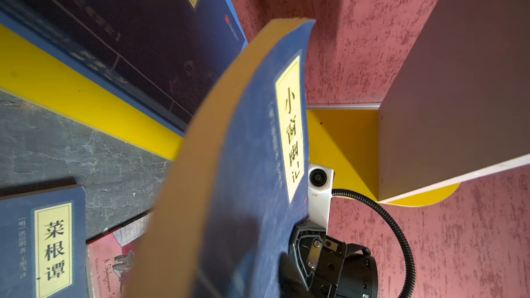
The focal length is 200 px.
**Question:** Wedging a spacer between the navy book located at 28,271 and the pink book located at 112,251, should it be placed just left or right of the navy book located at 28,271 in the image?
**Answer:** Right.

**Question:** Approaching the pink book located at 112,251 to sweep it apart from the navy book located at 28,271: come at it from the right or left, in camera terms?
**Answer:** Left.

